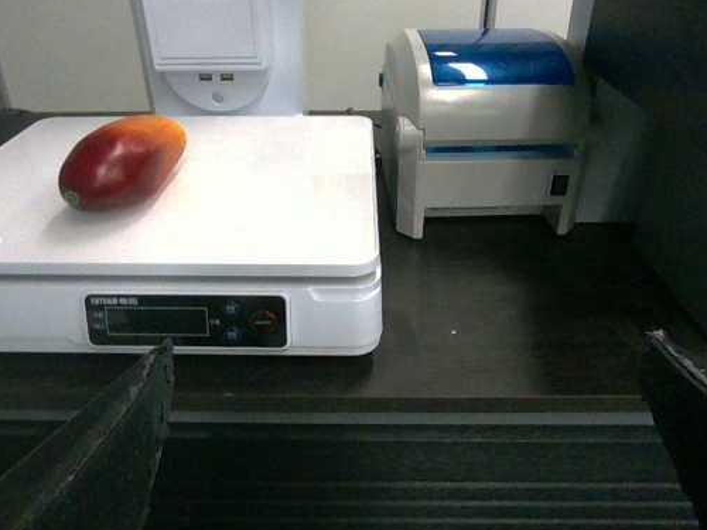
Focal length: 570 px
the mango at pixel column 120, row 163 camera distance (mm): 390
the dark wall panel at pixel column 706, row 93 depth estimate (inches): 12.7
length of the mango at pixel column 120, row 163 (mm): 95
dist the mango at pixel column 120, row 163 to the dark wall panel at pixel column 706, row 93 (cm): 36.7
